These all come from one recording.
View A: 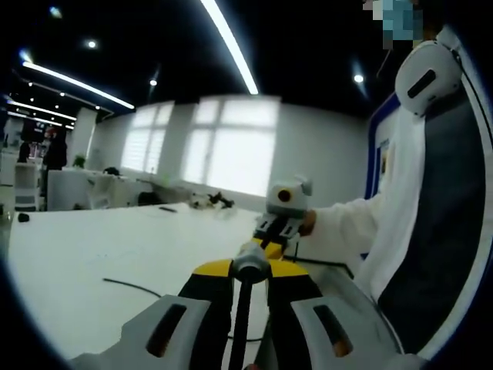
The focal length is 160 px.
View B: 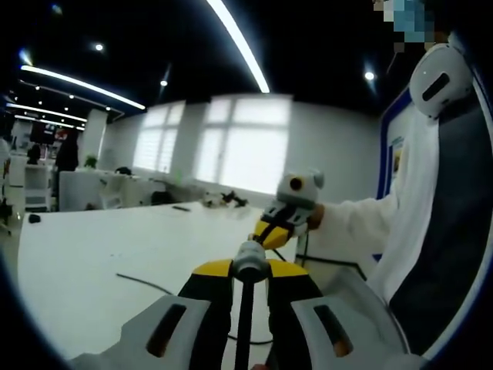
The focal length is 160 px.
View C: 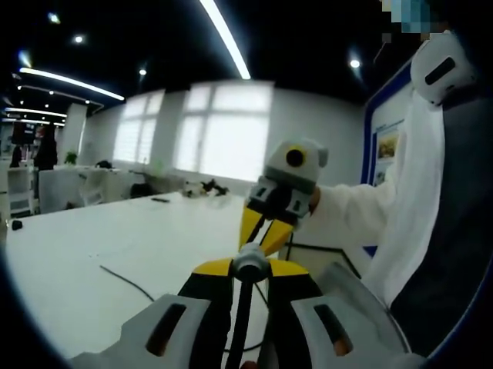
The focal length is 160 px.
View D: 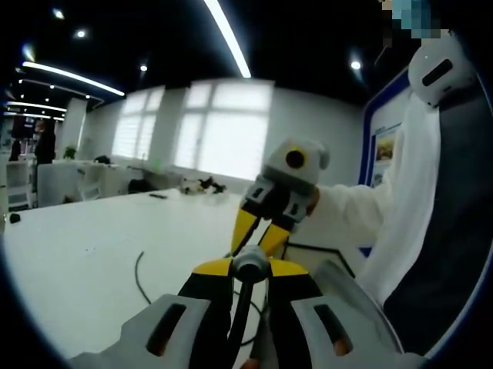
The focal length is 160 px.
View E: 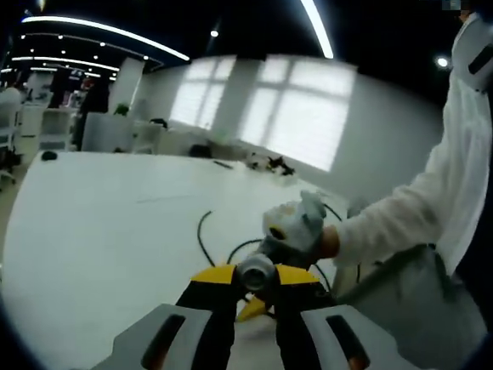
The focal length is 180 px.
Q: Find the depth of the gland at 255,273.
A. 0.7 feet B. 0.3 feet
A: B
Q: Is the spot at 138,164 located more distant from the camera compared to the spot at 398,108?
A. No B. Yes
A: A
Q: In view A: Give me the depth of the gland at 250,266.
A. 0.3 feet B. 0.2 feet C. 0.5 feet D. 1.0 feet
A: A
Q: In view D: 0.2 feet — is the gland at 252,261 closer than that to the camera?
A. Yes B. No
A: B
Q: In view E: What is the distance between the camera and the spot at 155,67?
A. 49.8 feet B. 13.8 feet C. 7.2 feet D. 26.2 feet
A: B
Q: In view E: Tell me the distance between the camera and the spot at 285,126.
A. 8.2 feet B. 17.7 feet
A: A
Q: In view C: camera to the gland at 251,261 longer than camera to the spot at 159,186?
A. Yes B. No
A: B
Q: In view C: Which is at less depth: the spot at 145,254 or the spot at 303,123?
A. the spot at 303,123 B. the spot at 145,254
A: B
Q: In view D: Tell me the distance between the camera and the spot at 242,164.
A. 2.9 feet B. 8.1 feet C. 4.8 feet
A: B
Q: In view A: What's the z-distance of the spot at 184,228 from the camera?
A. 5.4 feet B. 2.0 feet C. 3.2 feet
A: C
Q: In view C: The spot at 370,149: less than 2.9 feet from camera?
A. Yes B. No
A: B
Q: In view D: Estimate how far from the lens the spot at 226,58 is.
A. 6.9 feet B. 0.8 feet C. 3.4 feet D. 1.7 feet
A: A
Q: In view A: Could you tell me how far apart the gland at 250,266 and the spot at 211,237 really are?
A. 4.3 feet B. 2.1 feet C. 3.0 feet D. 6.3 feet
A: C
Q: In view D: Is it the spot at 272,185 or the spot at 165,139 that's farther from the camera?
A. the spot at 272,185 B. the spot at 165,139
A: B
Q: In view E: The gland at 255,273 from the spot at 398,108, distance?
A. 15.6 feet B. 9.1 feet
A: B
